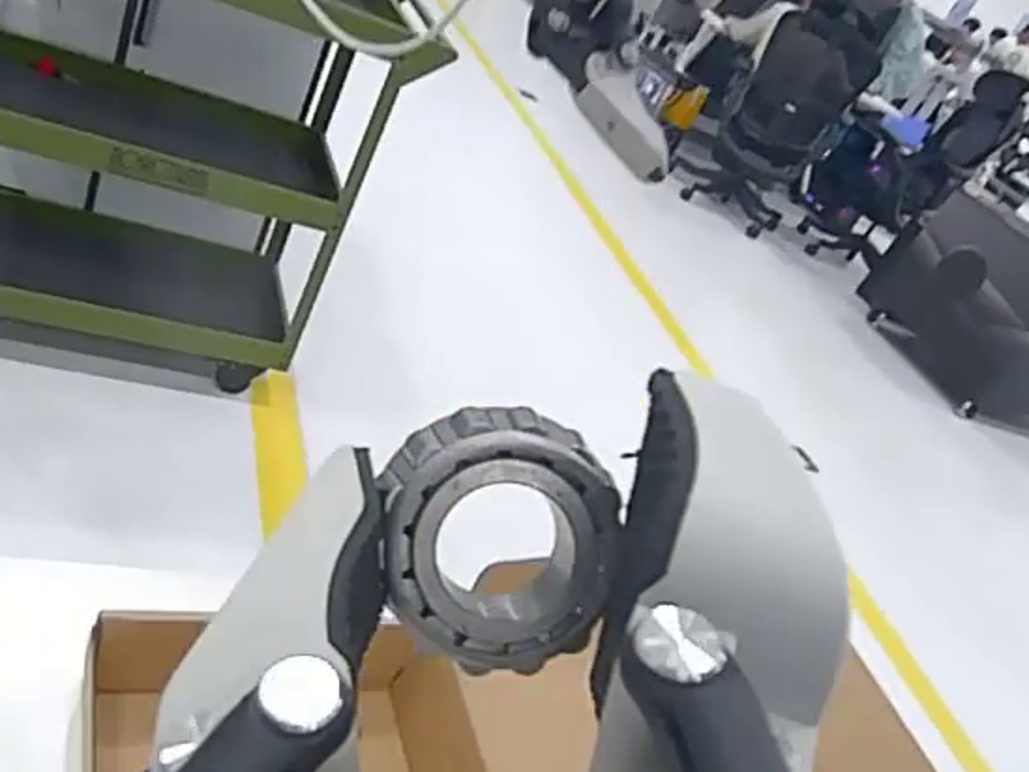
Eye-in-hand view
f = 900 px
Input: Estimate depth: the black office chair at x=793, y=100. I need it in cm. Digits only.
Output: 349
